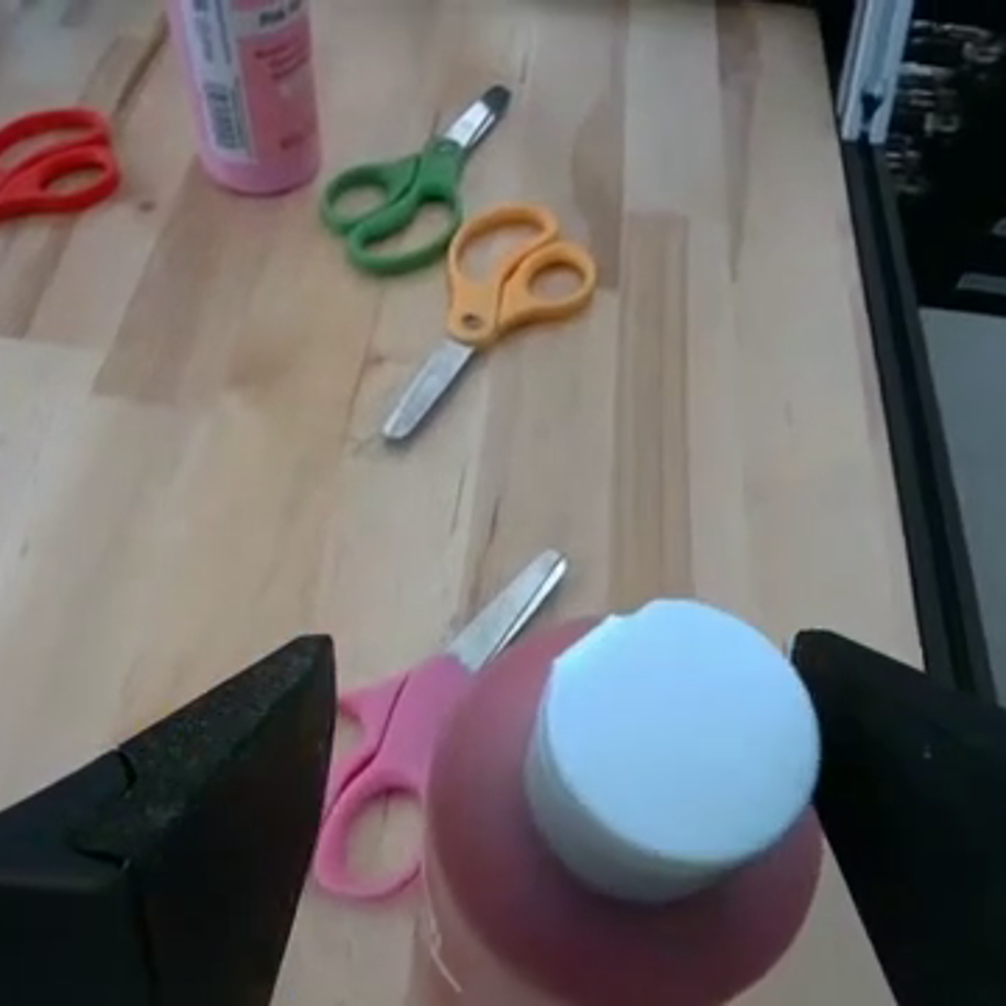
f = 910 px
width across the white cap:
3.0 centimetres
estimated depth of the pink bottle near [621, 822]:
8.2 centimetres
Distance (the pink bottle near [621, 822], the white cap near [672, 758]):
0.8 centimetres
